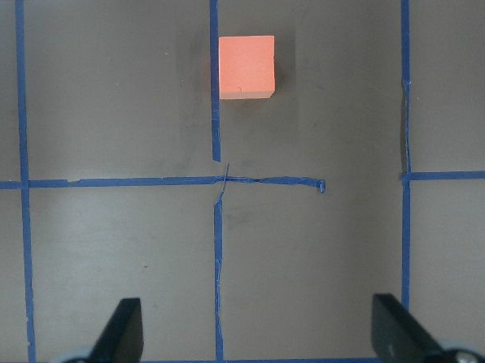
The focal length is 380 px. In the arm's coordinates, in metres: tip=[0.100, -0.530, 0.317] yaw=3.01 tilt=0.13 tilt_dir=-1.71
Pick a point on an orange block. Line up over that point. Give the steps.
Orange block: pixel (246, 72)
Spot straight below the gripper: (238, 220)
Offset right in the picture ≈ 0.012 m
Offset up in the picture ≈ 0.170 m
Picture right, in the arm's axes = (cos(yaw), sin(yaw)) = (cos(3.01), sin(3.01)) = (-0.991, 0.131)
Picture up, in the arm's axes = (-sin(yaw), cos(yaw)) = (-0.131, -0.991)
Move = offset right × picture right + offset up × picture up = 0.012 × (-0.991, 0.131) + 0.170 × (-0.131, -0.991) = (-0.034, -0.167) m
Goal = tip + move = (0.100, -0.530) + (-0.034, -0.167) = (0.066, -0.697) m
Length of the move = √((-0.034)² + (-0.167)²) = 0.170 m
Lined up to begin with (within 0.02 m)? 0.170 ≥ 0.02, so no
